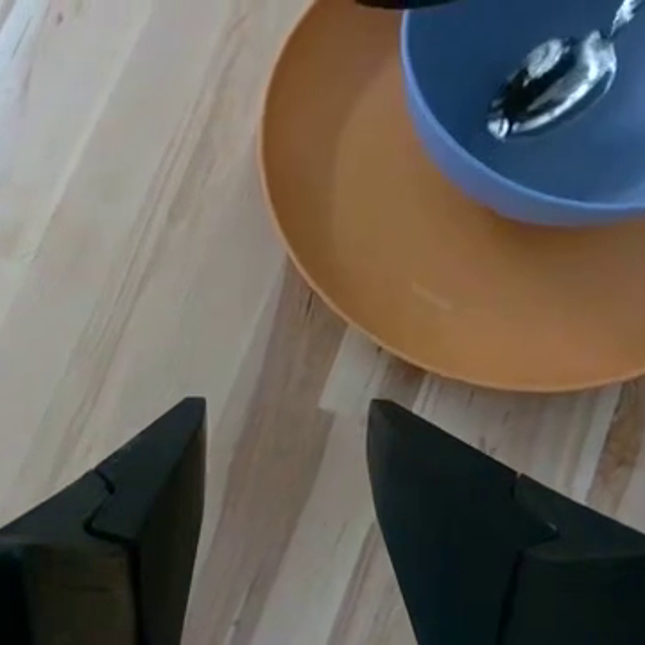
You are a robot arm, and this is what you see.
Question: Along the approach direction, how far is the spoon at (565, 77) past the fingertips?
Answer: Around 20.0 cm.

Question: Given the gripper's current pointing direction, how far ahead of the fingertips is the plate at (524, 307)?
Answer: Around 17.2 cm.

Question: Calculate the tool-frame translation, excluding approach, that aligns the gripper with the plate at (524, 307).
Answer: 12.5 cm to the right / 3.1 cm down.

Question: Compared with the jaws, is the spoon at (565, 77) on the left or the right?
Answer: Right.

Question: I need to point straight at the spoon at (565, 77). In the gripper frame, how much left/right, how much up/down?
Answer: 14.1 cm to the right / 7.3 cm up.

